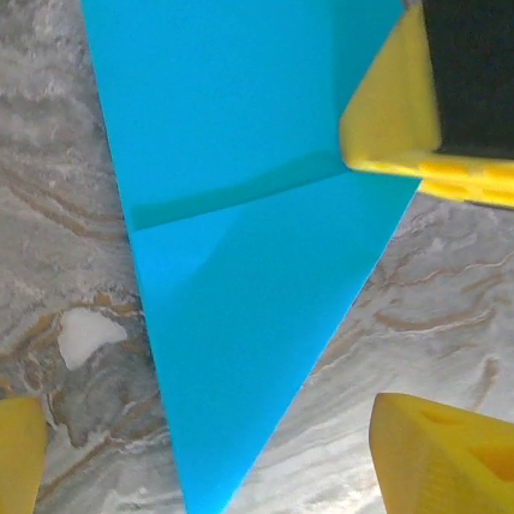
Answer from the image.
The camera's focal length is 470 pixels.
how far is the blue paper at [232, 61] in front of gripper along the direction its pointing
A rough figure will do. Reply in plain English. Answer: The along-axis distance from the fingertips to the blue paper at [232, 61] works out to 4 in.
